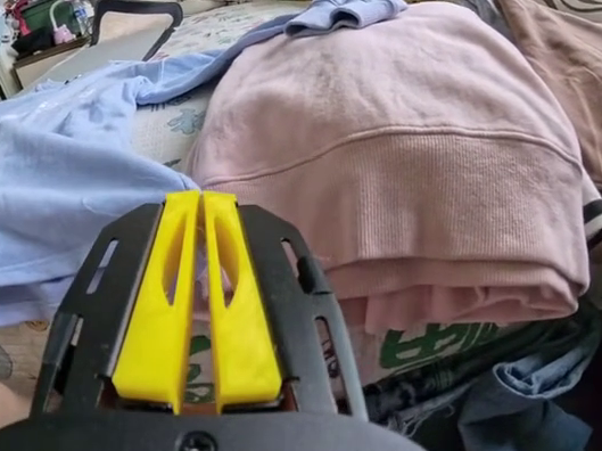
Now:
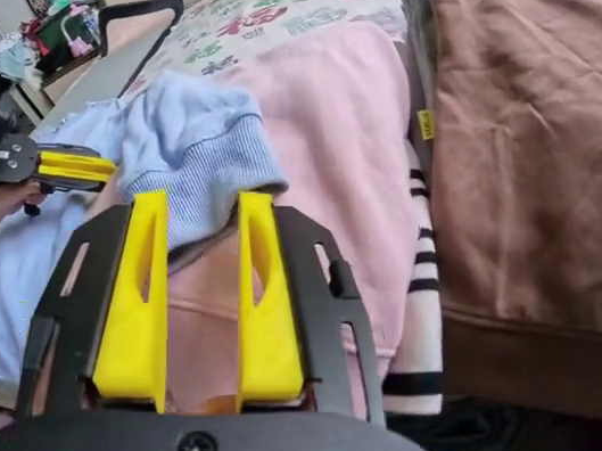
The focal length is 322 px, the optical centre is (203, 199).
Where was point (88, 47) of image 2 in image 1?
[72, 36]
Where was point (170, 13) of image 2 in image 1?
[168, 18]
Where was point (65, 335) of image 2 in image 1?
on the gripper
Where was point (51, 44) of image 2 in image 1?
[34, 26]
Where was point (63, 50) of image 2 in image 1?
[45, 35]
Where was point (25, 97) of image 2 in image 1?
out of view
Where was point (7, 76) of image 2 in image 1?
out of view
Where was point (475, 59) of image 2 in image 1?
[542, 42]
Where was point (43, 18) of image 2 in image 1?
out of view
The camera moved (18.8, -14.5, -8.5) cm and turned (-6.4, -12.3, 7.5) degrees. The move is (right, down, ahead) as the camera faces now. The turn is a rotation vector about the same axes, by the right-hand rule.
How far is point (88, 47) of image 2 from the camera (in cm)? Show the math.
Same point in image 1: (72, 36)
Lens distortion: too large to triangulate
Depth ≈ 204.7 cm
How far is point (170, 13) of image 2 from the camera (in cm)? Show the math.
Same point in image 1: (168, 18)
Lens distortion: too large to triangulate
Depth ≈ 163.6 cm
